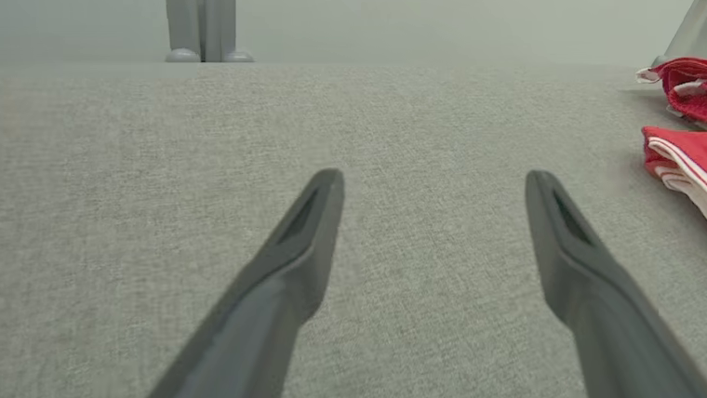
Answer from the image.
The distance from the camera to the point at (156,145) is 23.3 centimeters.
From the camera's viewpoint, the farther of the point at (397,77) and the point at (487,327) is the point at (397,77).
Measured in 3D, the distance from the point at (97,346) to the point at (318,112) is 16.8 centimeters.
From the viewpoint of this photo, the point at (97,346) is 15.6 centimeters away.
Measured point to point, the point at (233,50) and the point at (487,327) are 54.5 centimeters apart.
